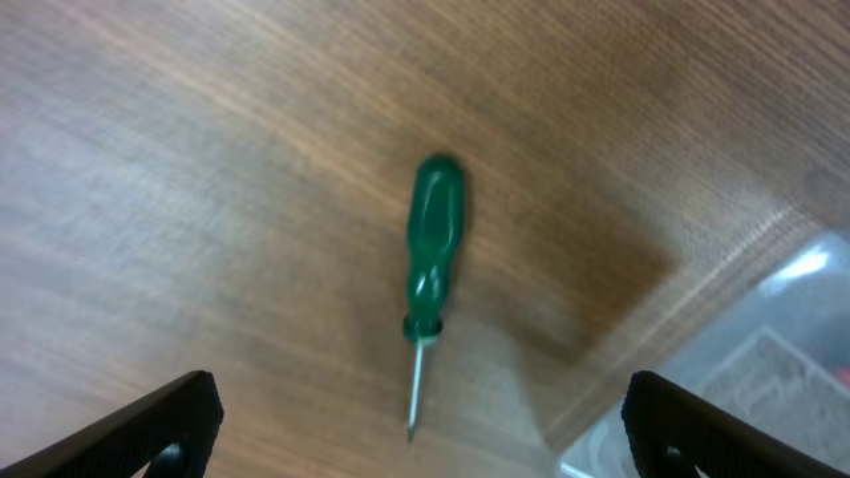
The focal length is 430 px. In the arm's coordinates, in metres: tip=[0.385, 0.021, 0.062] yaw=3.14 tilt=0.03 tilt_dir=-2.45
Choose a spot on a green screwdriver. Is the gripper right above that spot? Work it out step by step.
Green screwdriver: pixel (434, 223)
Going straight down, the gripper lands at: (419, 266)
Offset right in the image ≈ 0.005 m
Offset up in the image ≈ 0.016 m
Image right, in the arm's axes = (cos(yaw), sin(yaw)) = (cos(3.14), sin(3.14)) = (-1.000, 0.002)
Image up, in the arm's axes = (-sin(yaw), cos(yaw)) = (-0.002, -1.000)
Move = offset right * image right + offset up * image up = 0.005 * (-1.000, 0.002) + 0.016 * (-0.002, -1.000) = (-0.005, -0.016) m
Goal = tip + move = (0.385, 0.021) + (-0.005, -0.016) = (0.380, 0.005) m
Length of the move = sqrt((-0.005)^2 + (-0.016)^2) = 0.017 m
Lined up (within 0.02 m)? 0.017 < 0.02, so yes
